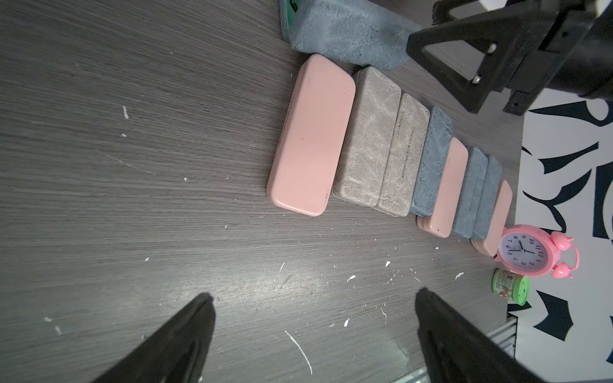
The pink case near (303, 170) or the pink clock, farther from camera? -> The pink clock
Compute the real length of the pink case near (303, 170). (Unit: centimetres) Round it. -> Approx. 16 cm
